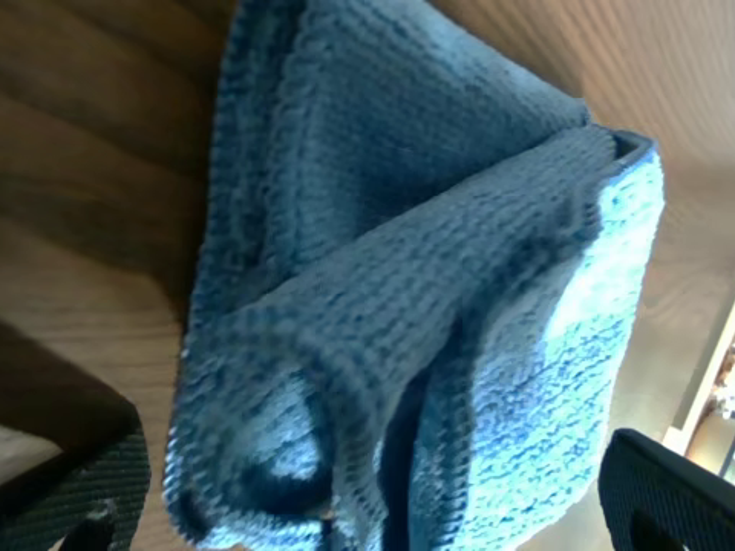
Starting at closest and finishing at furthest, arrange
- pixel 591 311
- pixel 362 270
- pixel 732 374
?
pixel 362 270 < pixel 591 311 < pixel 732 374

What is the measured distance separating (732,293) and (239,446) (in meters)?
1.256

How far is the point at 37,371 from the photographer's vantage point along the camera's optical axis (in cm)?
8.0

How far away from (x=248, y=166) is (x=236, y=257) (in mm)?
16

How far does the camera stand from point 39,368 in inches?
3.16

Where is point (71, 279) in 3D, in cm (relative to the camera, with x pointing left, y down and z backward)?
(4.8, 0.1, -8.0)

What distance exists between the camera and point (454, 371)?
0.069 m

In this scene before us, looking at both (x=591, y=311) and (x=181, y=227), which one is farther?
(x=591, y=311)

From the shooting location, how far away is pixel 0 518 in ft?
0.200

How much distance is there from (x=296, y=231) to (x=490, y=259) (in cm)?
3.2

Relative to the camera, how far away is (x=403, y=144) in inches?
3.82

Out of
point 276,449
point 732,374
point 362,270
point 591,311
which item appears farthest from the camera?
point 732,374

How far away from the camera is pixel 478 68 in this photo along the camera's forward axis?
10.4cm

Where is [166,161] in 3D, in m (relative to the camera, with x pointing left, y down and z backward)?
(0.034, -0.019, -0.084)

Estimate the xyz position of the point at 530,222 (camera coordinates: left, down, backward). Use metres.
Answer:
(-0.026, -0.009, -0.080)

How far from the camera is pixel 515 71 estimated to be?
0.117 metres

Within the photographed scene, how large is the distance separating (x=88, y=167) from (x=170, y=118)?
15mm

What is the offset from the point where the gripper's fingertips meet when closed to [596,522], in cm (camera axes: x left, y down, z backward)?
(-27.1, 25.8, -48.5)

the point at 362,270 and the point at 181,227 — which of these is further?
the point at 181,227

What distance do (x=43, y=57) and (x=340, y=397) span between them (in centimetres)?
6.1

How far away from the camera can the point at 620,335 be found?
137 millimetres

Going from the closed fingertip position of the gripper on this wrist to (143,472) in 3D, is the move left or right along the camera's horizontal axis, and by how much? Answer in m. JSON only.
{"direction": "left", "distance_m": 0.043}

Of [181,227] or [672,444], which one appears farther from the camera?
[672,444]

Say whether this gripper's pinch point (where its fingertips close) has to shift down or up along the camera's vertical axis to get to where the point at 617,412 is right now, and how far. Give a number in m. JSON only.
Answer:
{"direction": "down", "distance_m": 0.091}

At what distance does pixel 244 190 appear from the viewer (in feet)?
0.270

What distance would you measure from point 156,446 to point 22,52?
0.245ft

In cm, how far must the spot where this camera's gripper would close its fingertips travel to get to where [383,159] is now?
5.6
